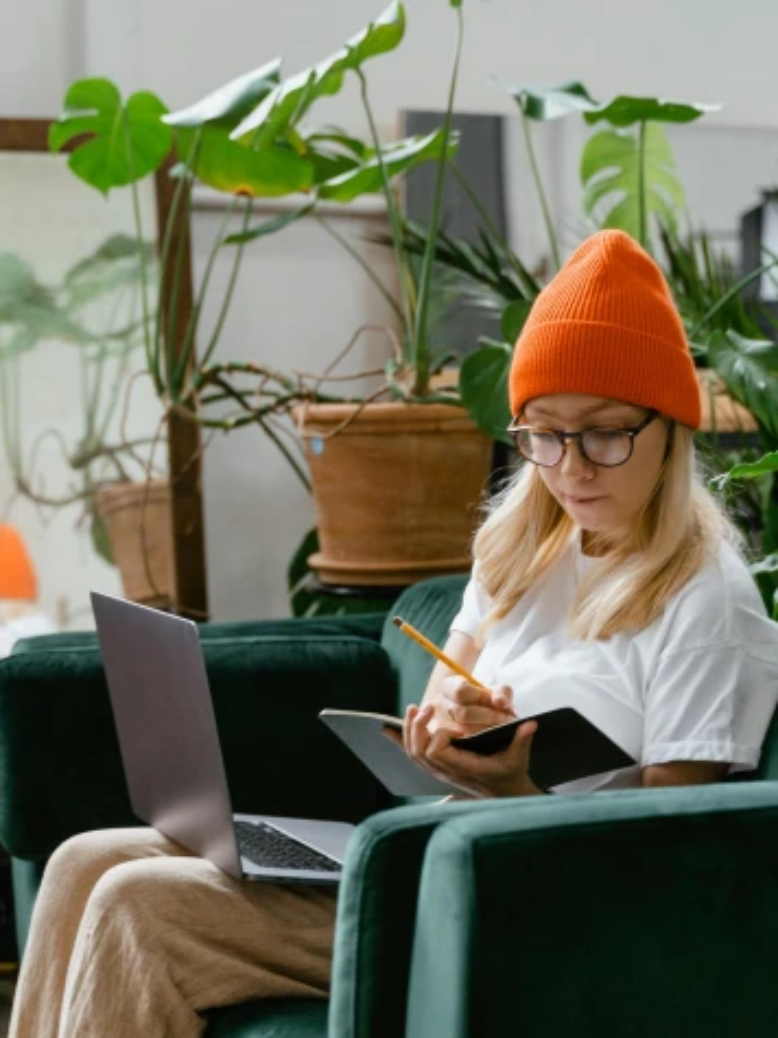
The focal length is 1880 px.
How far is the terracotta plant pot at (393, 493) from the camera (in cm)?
285.7
